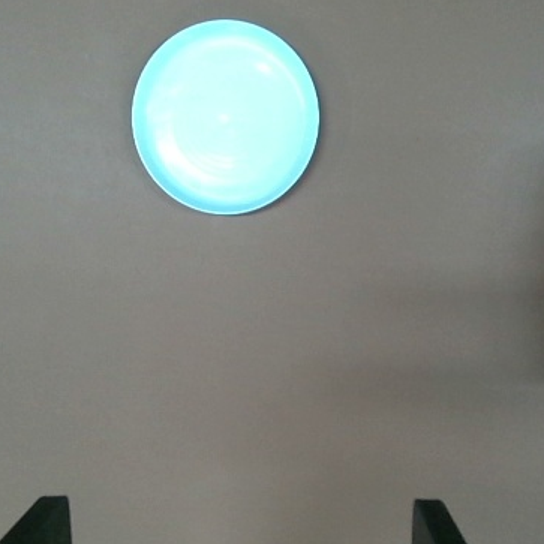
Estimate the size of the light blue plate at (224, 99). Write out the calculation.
Actual span ≈ 18.5 cm
Edge pixels: (225, 20), (225, 213)
Apparent span = 213 - 20 = 193 px
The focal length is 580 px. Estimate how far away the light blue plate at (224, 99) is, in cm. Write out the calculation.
Distance from the camera = focal length × actual span / apparent span = 580 × 18.5 / 193 = 55.6 cm
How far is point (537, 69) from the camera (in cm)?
56.9
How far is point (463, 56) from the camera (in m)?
0.570
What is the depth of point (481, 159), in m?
0.586
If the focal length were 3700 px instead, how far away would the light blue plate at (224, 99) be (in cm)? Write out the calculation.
Distance from the camera = focal length × actual span / apparent span = 3700 × 18.5 / 193 = 354.7 cm
